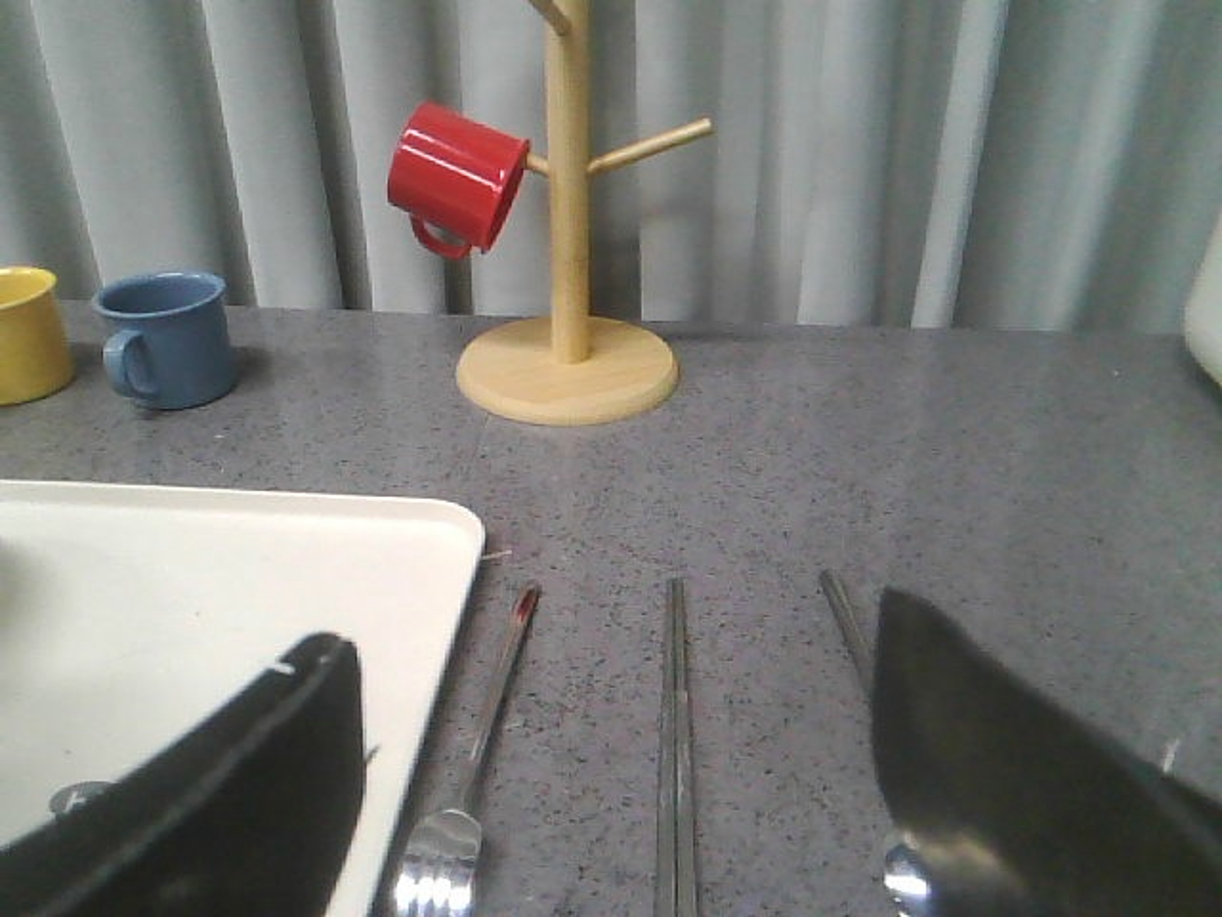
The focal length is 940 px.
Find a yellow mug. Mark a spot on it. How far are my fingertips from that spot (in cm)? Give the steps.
Where the fingertips would meet: pixel (629, 694), depth: about 11.7 cm
Yellow mug: pixel (35, 362), depth: about 59.1 cm
Ahead = object depth - fingertip depth = 59.1 - 11.7 = 47.4 cm
Right of the fingertips: about -35.8 cm
Down from the fingertips: about -7.8 cm
Total distance = sqrt(ahead^2 + right^2 + down^2) = sqrt(47.4^2 + (-35.8)^2 + (-7.8)^2) = 59.9 cm
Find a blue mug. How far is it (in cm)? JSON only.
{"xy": [167, 354], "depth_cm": 56.5}
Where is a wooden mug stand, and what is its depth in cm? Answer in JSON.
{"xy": [569, 367], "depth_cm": 61.6}
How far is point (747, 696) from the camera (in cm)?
38.3
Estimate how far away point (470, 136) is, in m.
0.551
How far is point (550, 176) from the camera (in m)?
0.568
